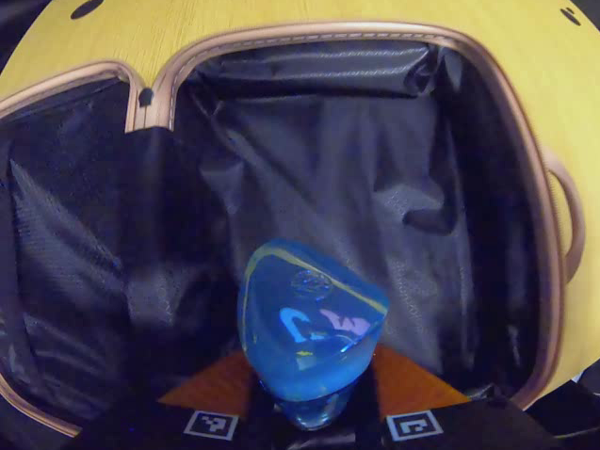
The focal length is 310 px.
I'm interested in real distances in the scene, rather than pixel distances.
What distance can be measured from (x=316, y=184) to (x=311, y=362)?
14.8 cm

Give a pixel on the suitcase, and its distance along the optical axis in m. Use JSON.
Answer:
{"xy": [543, 170], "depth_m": 0.135}

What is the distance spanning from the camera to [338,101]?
20.2 cm

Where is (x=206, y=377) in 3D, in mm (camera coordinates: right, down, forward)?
(-35, 65, 96)

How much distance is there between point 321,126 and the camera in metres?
0.20

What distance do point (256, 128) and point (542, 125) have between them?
295mm

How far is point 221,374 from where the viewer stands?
10.0 centimetres

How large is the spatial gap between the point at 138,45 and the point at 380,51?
0.793 ft

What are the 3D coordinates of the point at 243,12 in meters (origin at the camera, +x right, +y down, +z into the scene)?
(-0.061, -0.239, 0.228)

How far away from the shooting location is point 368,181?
0.665ft

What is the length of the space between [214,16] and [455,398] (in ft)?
1.20

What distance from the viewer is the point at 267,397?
0.09 m

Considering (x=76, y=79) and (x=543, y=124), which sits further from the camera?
(x=543, y=124)

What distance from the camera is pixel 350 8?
23.5 centimetres

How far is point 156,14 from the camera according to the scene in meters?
0.23

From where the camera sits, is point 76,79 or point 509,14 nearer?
point 76,79

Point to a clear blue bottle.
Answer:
(309,326)

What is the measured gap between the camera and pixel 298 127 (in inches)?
7.96
